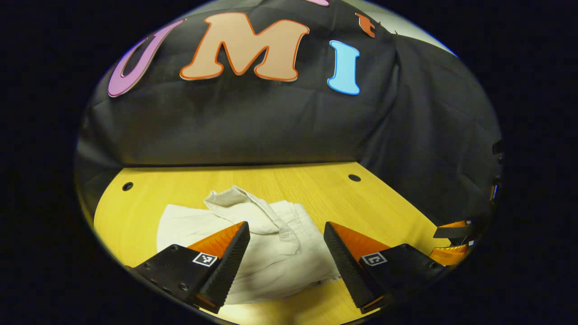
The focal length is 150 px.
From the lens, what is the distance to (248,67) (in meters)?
0.283

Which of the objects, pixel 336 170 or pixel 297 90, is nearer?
pixel 297 90

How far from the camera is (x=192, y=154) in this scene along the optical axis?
1.237ft

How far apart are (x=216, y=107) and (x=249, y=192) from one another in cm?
27.8

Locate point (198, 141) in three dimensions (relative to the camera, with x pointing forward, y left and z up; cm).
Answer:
(36.3, 26.7, 8.1)

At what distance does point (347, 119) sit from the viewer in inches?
19.05

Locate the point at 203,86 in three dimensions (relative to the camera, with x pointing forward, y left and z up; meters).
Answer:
(0.272, 0.221, 0.234)

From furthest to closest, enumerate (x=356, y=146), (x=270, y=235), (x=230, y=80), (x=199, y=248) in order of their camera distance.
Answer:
(x=356, y=146), (x=230, y=80), (x=270, y=235), (x=199, y=248)

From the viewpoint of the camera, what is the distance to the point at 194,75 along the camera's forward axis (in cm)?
23.7

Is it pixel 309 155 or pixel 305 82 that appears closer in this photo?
pixel 305 82

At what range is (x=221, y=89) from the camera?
0.297m

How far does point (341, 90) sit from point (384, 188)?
451 mm

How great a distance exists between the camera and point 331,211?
1.134ft

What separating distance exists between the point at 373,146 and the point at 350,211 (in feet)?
1.420

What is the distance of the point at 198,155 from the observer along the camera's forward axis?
1.275ft

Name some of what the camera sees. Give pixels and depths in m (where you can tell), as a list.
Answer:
- trousers (271, 253): 0.200 m
- rumpled ridge (246, 205)

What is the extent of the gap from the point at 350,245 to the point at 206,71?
0.456 metres

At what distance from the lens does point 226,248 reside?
86 millimetres
